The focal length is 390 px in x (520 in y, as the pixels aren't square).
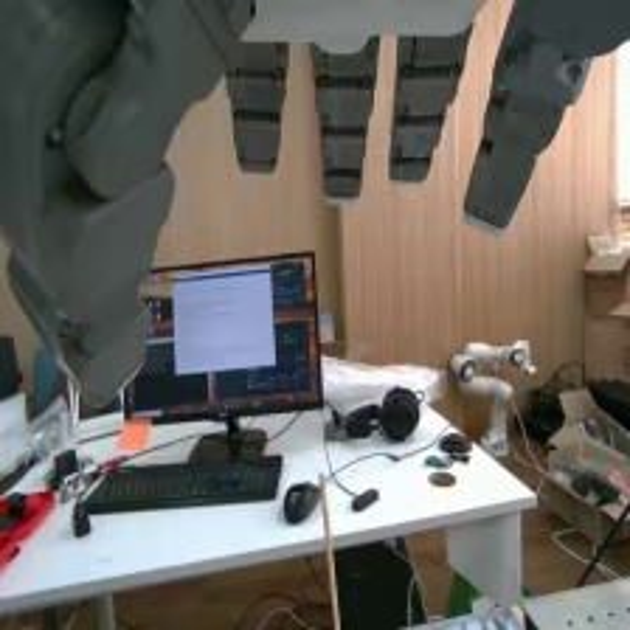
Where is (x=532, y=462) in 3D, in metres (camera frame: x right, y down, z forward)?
(1.468, 0.771, 2.626)

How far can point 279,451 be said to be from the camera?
1036mm

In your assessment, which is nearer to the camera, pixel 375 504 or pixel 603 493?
pixel 375 504

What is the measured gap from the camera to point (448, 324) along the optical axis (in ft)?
9.123

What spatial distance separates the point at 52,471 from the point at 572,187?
11.248 feet

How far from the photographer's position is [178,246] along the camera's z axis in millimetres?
2672

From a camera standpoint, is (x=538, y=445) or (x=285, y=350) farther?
(x=538, y=445)

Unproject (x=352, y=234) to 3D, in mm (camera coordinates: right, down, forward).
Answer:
(231, -405, 2636)

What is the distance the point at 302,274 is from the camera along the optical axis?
1048mm

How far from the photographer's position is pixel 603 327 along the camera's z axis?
284.5 centimetres

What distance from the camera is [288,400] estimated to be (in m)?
1.035

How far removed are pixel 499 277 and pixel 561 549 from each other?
1.462 m

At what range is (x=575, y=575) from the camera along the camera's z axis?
1729mm

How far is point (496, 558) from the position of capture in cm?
77.6

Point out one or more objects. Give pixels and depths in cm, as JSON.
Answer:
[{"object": "mouse", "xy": [302, 502], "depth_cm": 75.5}, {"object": "keyboard", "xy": [184, 485], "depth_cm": 88.2}, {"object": "monitor", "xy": [226, 338], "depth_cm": 104.5}]

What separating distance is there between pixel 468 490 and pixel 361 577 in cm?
39.5

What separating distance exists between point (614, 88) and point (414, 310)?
2.049m

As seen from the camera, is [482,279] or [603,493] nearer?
[603,493]
